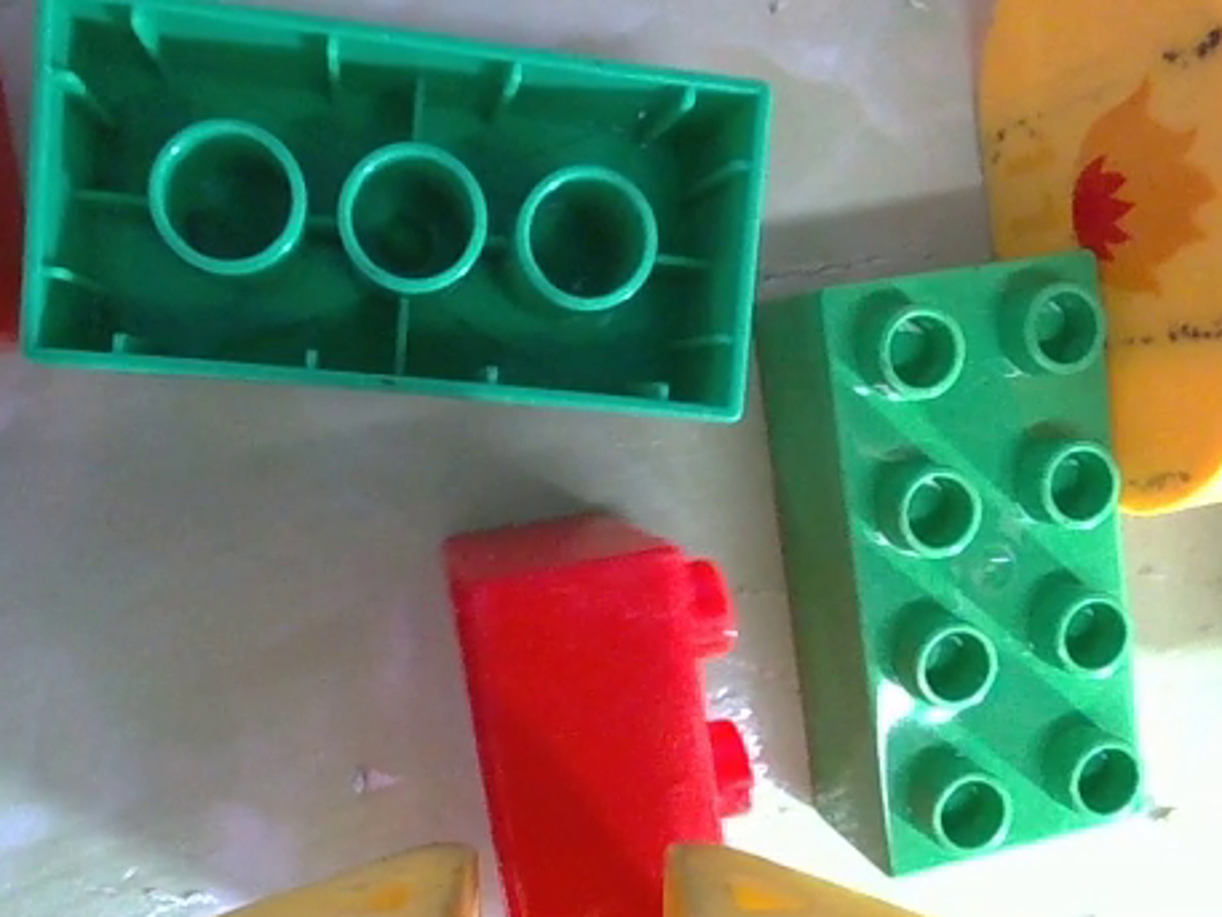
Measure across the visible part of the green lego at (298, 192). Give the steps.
Actual span ≈ 6.3 cm
Edges: (30, 170), (755, 231)
Apparent span = √((755 - 30)² + (231 - 170)²) = 728 px
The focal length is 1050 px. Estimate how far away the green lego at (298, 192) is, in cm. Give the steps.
Depth = focal length · actual span / apparent span = 1050 · 6.3 / 728 = 9.1 cm
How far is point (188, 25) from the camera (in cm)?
8.9
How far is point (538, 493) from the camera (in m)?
0.120
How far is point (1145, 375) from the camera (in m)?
0.106
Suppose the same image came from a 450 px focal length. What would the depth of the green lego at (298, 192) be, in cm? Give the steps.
Depth = focal length · actual span / apparent span = 450 · 6.3 / 728 = 3.9 cm
